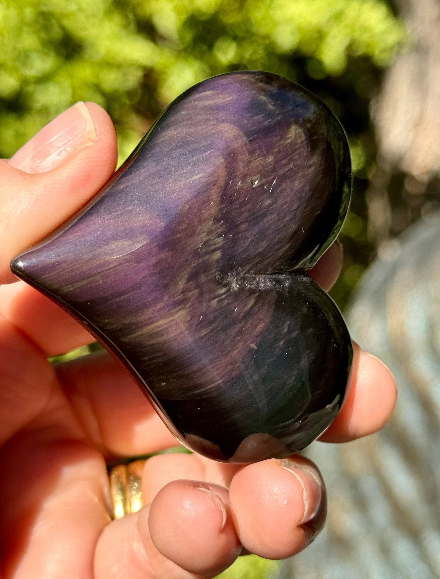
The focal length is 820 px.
[request] Do you know how wide the rainbow obsidian heart seen at (217, 266) is?
[reply] 6.0 centimeters
[request] Say which is nearer to the lens: the rainbow obsidian heart seen at (217, 266) or the gold ring seen at (126, 488).
[reply] The rainbow obsidian heart
